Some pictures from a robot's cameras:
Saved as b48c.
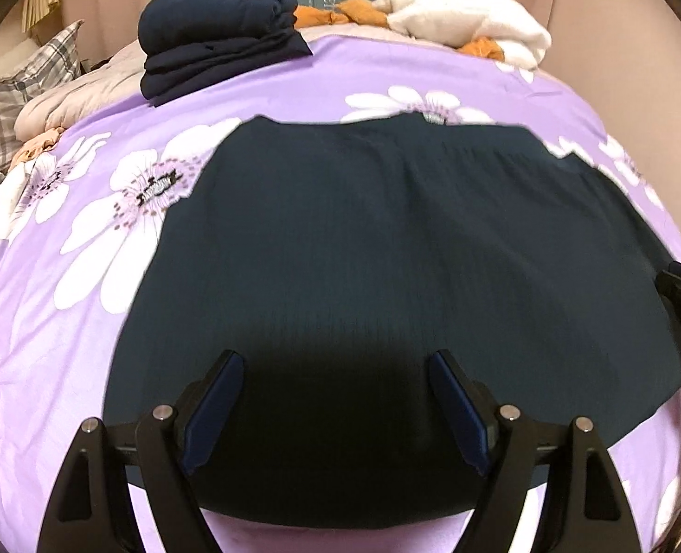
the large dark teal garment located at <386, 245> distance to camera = 14 centimetres.
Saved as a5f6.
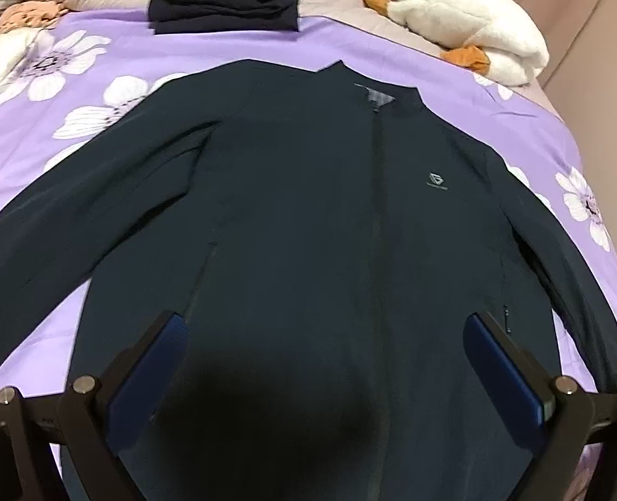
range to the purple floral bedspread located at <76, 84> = 37 centimetres.
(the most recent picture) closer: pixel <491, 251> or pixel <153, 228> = Pixel <153, 228>.
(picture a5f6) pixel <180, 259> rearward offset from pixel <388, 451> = 5 centimetres.
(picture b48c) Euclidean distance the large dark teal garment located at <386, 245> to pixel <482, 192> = 9 centimetres.
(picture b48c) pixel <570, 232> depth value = 16 centimetres.
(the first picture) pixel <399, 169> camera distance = 18 centimetres.
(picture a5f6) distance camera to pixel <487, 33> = 57 centimetres.
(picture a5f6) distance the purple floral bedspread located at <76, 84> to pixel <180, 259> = 37 centimetres.
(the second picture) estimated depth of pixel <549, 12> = 87 centimetres.
